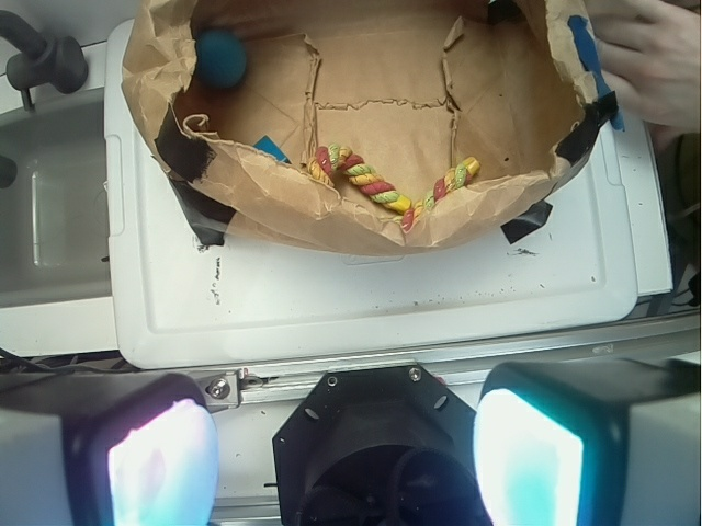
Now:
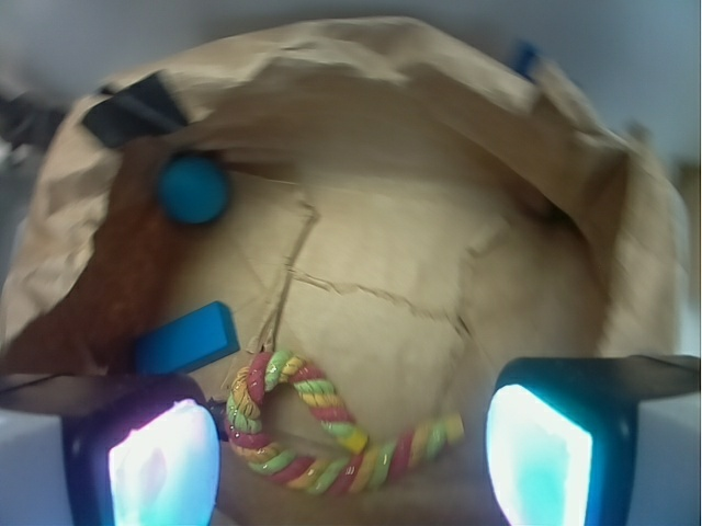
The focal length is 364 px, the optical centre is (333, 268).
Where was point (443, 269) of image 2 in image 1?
[426, 72]
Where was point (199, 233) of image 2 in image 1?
[230, 99]
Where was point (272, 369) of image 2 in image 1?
[332, 152]
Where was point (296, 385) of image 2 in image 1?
[350, 169]
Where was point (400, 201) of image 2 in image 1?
[380, 33]
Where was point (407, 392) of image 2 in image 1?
[428, 163]
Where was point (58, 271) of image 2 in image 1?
[179, 69]
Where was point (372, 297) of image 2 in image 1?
[381, 105]
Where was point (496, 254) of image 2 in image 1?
[460, 52]
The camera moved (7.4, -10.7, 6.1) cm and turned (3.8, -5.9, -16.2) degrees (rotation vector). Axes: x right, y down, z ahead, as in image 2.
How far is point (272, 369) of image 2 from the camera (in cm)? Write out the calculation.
In image 1: (332, 152)
Lens distortion: small
Corrected for the turn = (332, 152) rotated by (-3.8, 5.9, 16.2) degrees = (398, 186)
Disparity in y = 186 − 369 = -183 px
Pixels from centre = 186 − 268 = -82 px
Depth = (focal length × move down − pixels from centre × move ahead) / disparity = (364 × (-10.7) − (-82) × 6.1) / (-183) = (-3894.8 − (-500.2)) / (-183) = -3394.6 / (-183) = 18.5 cm
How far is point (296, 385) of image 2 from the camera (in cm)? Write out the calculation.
In image 1: (350, 169)
Lens distortion: small
Corrected for the turn = (350, 169) rotated by (-3.8, 5.9, 16.2) degrees = (411, 207)
Disparity in y = 207 − 385 = -178 px
Pixels from centre = 207 − 268 = -61 px
Depth = (focal length × move down − pixels from centre × move ahead) / disparity = (364 × (-10.7) − (-61) × 6.1) / (-178) = (-3894.8 − (-372.1)) / (-178) = -3522.7 / (-178) = 19.8 cm
